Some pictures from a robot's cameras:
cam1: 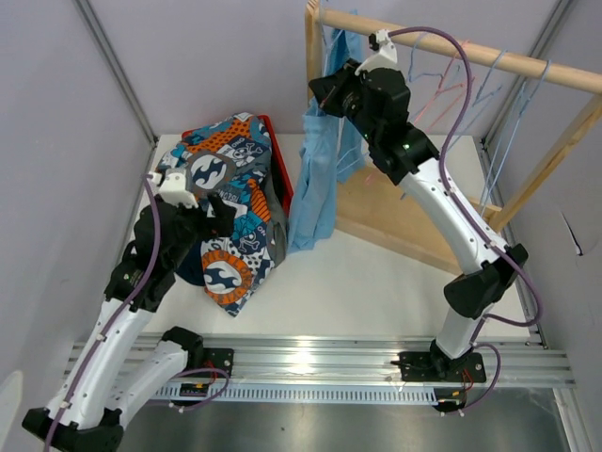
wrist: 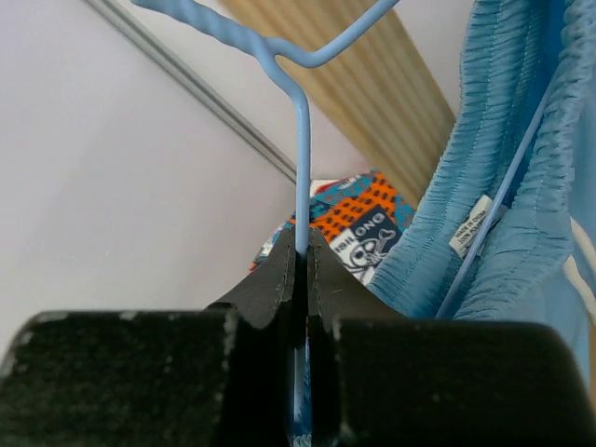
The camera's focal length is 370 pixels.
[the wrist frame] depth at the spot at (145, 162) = 27 inches
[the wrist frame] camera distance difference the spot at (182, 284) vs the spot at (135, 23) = 5 inches
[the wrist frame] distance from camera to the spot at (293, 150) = 30 inches
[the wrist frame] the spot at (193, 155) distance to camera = 29 inches
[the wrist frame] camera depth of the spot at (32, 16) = 21 inches
